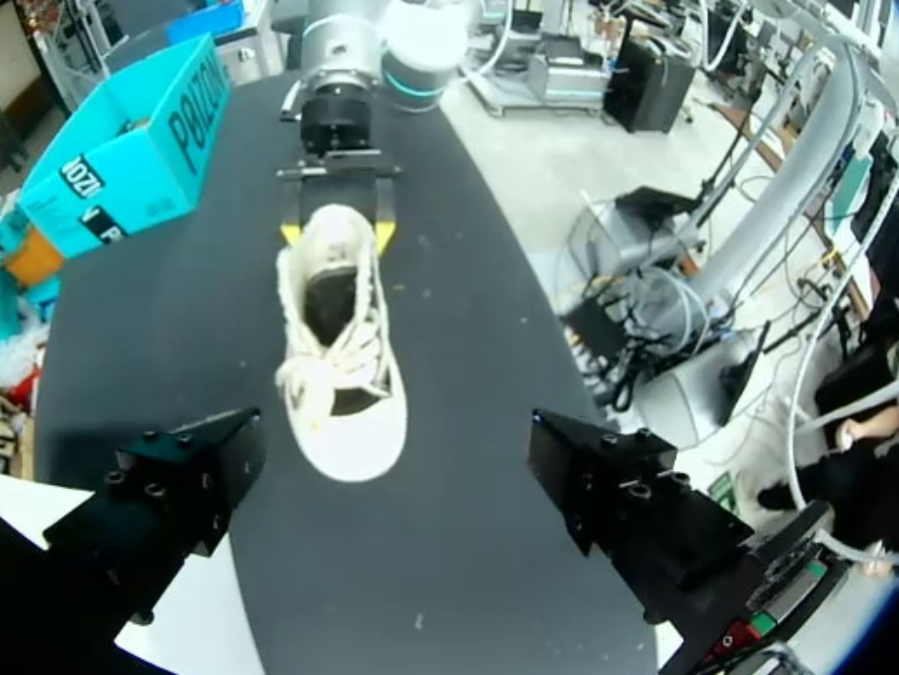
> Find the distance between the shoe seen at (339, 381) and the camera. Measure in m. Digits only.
0.257
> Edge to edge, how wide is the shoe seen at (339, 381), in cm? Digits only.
7.6
